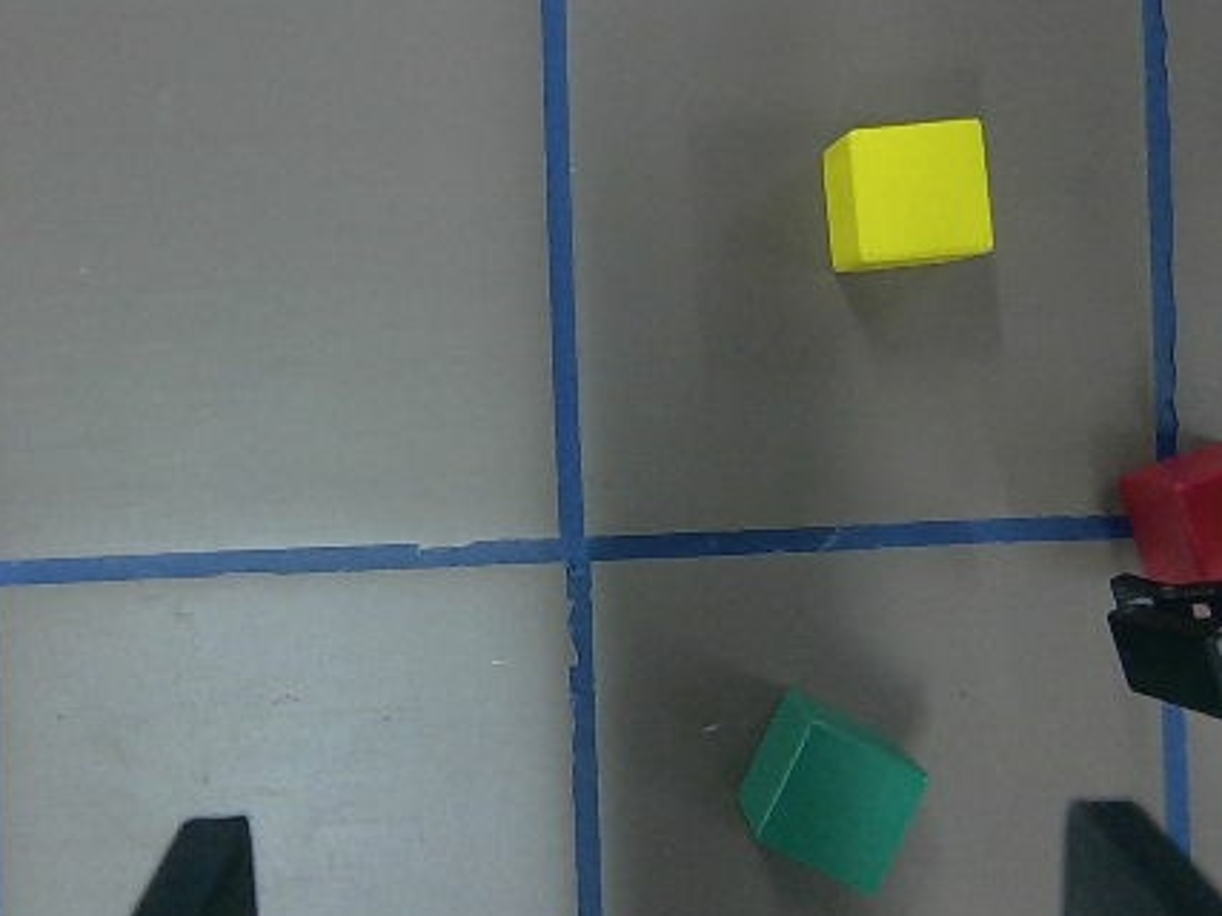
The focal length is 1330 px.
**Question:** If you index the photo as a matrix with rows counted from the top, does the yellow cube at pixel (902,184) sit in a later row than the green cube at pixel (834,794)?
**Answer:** no

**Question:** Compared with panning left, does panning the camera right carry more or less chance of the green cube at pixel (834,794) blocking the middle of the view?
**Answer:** more

